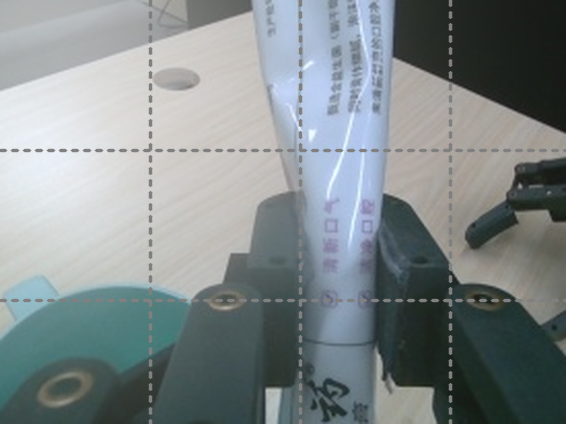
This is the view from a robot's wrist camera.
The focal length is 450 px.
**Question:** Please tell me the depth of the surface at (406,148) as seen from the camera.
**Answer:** From the lens, the surface at (406,148) is about 0.431 m away.

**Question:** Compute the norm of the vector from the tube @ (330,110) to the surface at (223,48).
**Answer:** The surface at (223,48) lies at a distance from the tube @ (330,110) of about 0.494 m.

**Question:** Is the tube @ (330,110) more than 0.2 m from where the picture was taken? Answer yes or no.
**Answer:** No.

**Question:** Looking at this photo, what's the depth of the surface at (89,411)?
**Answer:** The camera sees the surface at (89,411) at a depth of 0.055 m.

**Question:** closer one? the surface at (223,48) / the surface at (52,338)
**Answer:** Comparing how far the surface at (223,48) and the surface at (52,338) are from the camera, the nearer is the surface at (52,338).

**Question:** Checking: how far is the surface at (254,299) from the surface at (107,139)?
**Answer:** The distance from the surface at (254,299) to the surface at (107,139) is 0.363 m.

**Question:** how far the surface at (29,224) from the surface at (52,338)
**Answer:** The distance of the surface at (29,224) from the surface at (52,338) is about 0.180 m.

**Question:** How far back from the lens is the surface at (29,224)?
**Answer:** The surface at (29,224) has a depth from the camera of 0.315 m.

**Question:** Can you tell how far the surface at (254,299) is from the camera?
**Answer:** The camera is separated from the surface at (254,299) by 0.071 m.

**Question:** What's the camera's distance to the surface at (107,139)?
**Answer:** The surface at (107,139) sits 0.393 m from the camera.

